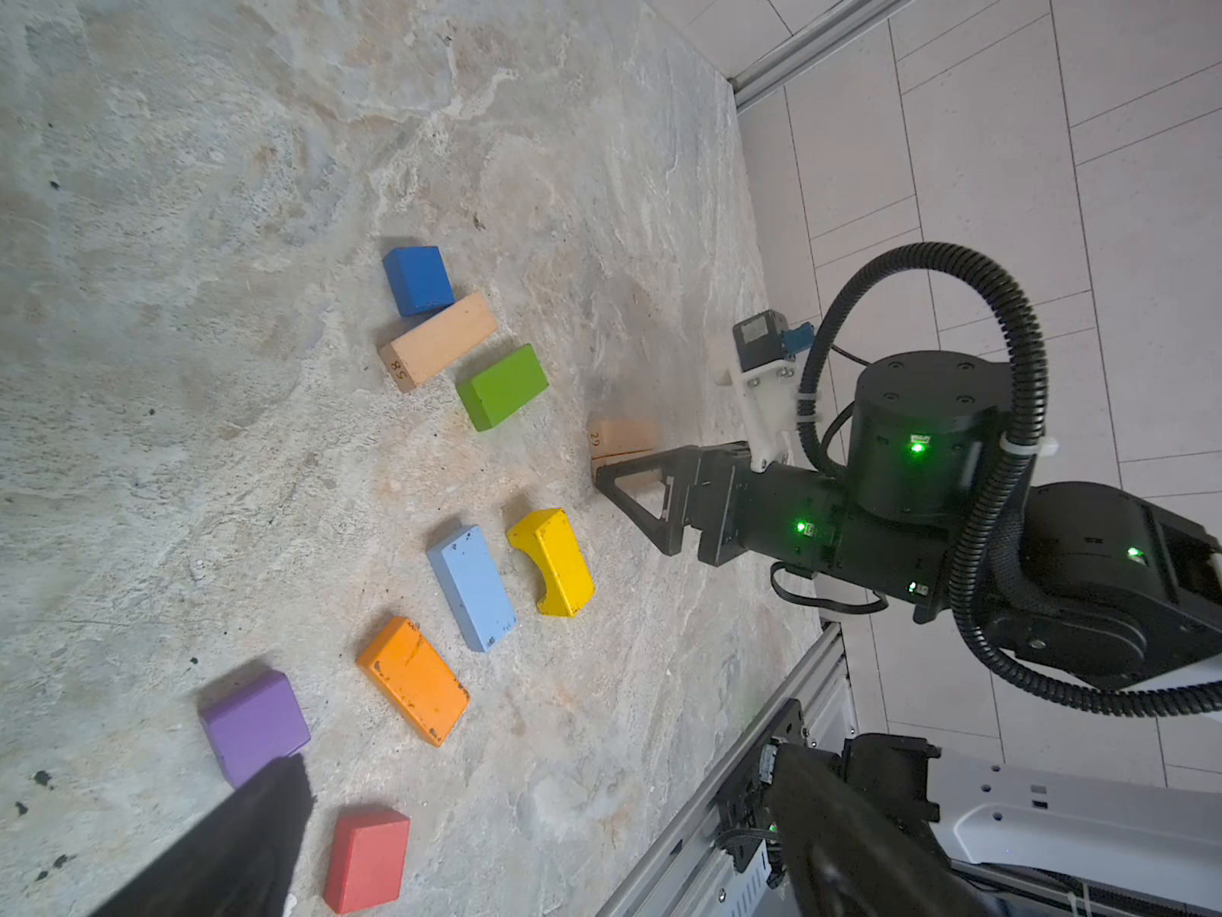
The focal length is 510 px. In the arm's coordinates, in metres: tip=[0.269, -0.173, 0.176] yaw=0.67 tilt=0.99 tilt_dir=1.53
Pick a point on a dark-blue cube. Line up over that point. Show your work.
Dark-blue cube: at (412, 265)
Spot straight below the gripper: (256, 696)
Error right in the image ≈ 0.054 m
Error up in the image ≈ 0.198 m
Image right, in the arm's axes = (cos(yaw), sin(yaw)) = (cos(0.67), sin(0.67)) = (0.784, 0.621)
Image up, in the arm's axes = (-sin(yaw), cos(yaw)) = (-0.621, 0.784)
Move = error right × image right + error up × image up = 0.054 × (0.784, 0.621) + 0.198 × (-0.621, 0.784) = (-0.081, 0.189) m
New position = tip + move = (0.269, -0.173) + (-0.081, 0.189) = (0.188, 0.016) m
Distance to move = √((-0.081)² + 0.189²) = 0.206 m
Lined up before the move (within 0.02 m)? 0.206 ≥ 0.02, so no
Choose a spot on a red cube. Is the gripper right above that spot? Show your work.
Red cube: at (371, 835)
Spot straight below the gripper: (256, 696)
Error right in the image ≈ 0.055 m
Error up in the image ≈ -0.061 m
Image right, in the arm's axes = (cos(yaw), sin(yaw)) = (cos(0.67), sin(0.67)) = (0.784, 0.621)
Image up, in the arm's axes = (-sin(yaw), cos(yaw)) = (-0.621, 0.784)
Move = error right × image right + error up × image up = 0.055 × (0.784, 0.621) + (-0.061) × (-0.621, 0.784) = (0.081, -0.014) m
New position = tip + move = (0.269, -0.173) + (0.081, -0.014) = (0.350, -0.187) m
Distance to move = √(0.081² + (-0.014)²) = 0.082 m
Lined up (within 0.02 m)? 0.082 ≥ 0.02, so no
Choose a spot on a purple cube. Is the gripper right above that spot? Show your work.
Purple cube: at (254, 724)
Spot straight below the gripper: (256, 696)
Error right in the image ≈ 0.001 m
Error up in the image ≈ -0.011 m
Image right, in the arm's axes = (cos(yaw), sin(yaw)) = (cos(0.67), sin(0.67)) = (0.784, 0.621)
Image up, in the arm's axes = (-sin(yaw), cos(yaw)) = (-0.621, 0.784)
Move = error right × image right + error up × image up = 0.001 × (0.784, 0.621) + (-0.011) × (-0.621, 0.784) = (0.008, -0.008) m
New position = tip + move = (0.269, -0.173) + (0.008, -0.008) = (0.277, -0.181) m
Distance to move = √(0.008² + (-0.008)²) = 0.011 m
Lined up (within 0.02 m)? 0.011 < 0.02, so yes
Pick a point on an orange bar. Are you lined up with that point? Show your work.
Orange bar: at (402, 660)
Spot straight below the gripper: (256, 696)
Error right in the image ≈ 0.065 m
Error up in the image ≈ 0.007 m
Image right, in the arm's axes = (cos(yaw), sin(yaw)) = (cos(0.67), sin(0.67)) = (0.784, 0.621)
Image up, in the arm's axes = (-sin(yaw), cos(yaw)) = (-0.621, 0.784)
Move = error right × image right + error up × image up = 0.065 × (0.784, 0.621) + 0.007 × (-0.621, 0.784) = (0.047, 0.046) m
New position = tip + move = (0.269, -0.173) + (0.047, 0.046) = (0.316, -0.127) m
Distance to move = √(0.047² + 0.046²) = 0.066 m
Lined up (within 0.02 m)? 0.066 ≥ 0.02, so no
